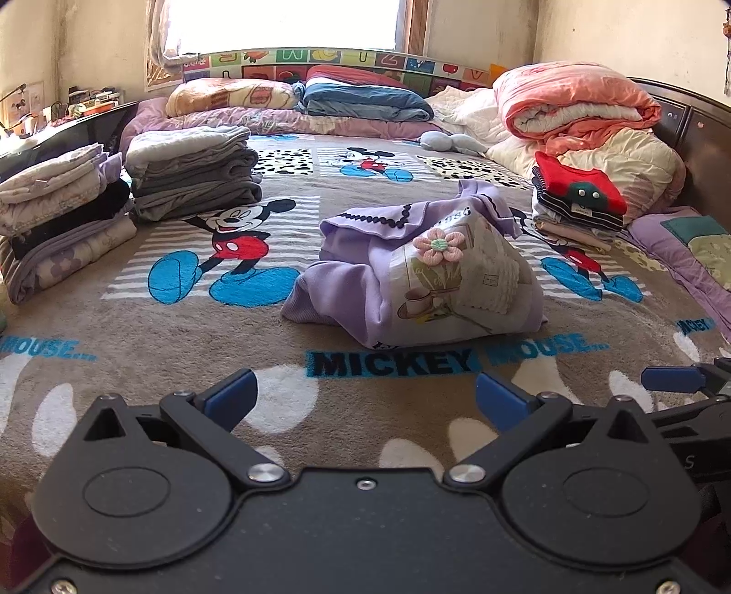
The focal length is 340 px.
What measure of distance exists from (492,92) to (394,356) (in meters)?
1.448

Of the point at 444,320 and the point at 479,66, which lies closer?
the point at 444,320

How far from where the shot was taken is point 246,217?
54.0cm

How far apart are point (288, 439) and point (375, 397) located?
82 mm

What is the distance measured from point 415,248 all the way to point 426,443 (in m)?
0.161

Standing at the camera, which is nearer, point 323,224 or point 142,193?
point 323,224

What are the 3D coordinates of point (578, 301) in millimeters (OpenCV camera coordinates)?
(300, 12, 419)

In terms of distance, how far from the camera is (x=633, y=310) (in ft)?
1.359

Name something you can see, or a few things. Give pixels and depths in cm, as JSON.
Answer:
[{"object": "crumpled lilac sweatshirt", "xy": [411, 274], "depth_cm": 27.3}, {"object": "blanket", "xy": [192, 329], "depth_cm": 31.4}]

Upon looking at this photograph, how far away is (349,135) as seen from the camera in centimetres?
122.8

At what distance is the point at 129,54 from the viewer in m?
1.160

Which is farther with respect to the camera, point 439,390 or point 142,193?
point 142,193

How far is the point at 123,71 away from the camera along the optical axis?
1212mm

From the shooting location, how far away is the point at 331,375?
29.3cm

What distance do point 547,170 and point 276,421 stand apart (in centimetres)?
65.8

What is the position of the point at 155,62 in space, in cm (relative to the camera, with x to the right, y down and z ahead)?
(-105.3, -114.5, 114.5)

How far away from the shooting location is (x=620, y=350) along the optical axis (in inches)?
13.45

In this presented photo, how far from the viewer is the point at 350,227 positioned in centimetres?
35.9
